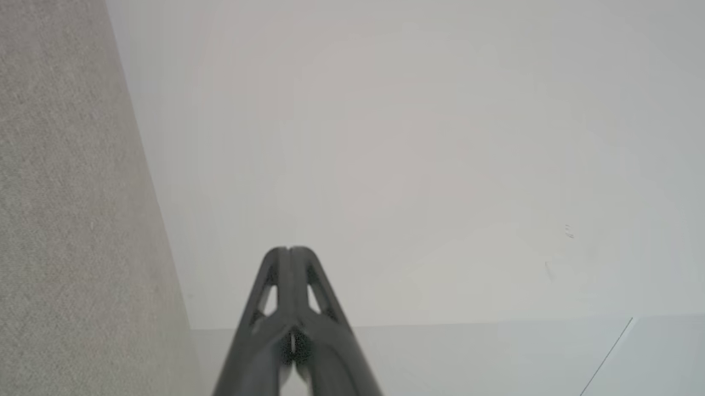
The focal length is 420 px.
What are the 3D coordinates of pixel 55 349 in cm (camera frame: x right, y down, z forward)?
(-17.2, 8.9, 22.1)

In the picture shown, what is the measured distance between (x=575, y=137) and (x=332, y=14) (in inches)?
15.17

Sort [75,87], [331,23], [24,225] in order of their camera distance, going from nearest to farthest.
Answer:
[24,225]
[75,87]
[331,23]

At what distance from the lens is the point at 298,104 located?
1.953 feet

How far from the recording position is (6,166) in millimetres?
184

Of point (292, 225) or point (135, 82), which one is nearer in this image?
point (135, 82)

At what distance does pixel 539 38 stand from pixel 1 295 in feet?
1.953

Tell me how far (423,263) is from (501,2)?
0.442m

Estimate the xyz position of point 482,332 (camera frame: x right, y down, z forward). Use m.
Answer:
(0.267, 0.280, 0.916)

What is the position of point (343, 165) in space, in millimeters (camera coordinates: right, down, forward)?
(-16, -51, 657)

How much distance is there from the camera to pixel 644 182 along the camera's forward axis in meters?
0.692

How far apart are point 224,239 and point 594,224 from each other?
62.2 cm

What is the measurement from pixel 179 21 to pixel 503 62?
16.54 inches

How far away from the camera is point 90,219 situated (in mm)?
269

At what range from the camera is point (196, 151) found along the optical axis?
0.621 meters

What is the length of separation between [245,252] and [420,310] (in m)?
0.368

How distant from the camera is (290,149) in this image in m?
0.635

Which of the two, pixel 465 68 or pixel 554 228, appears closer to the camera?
pixel 465 68

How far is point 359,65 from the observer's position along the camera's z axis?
568 mm

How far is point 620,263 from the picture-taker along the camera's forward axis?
2.629ft

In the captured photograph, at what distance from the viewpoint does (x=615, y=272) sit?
814 mm

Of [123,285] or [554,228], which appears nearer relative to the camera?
[123,285]

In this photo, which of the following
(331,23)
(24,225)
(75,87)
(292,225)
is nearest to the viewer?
(24,225)
